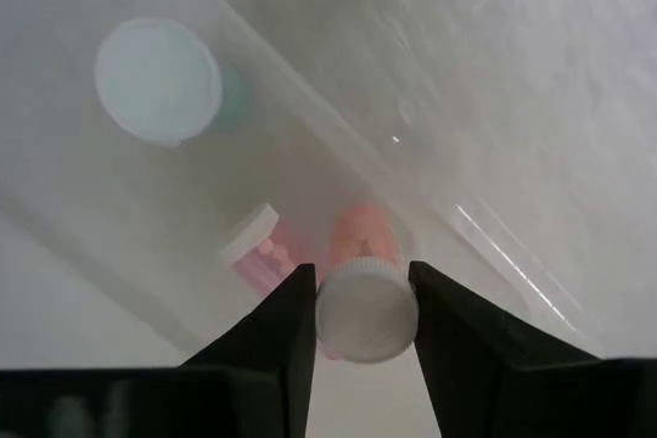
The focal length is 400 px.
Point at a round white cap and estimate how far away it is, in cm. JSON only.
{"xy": [158, 78], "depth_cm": 9.0}
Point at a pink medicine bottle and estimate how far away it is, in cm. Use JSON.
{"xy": [365, 309], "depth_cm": 9.6}
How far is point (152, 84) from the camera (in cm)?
9.1
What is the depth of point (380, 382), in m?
0.180
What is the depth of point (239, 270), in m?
0.167
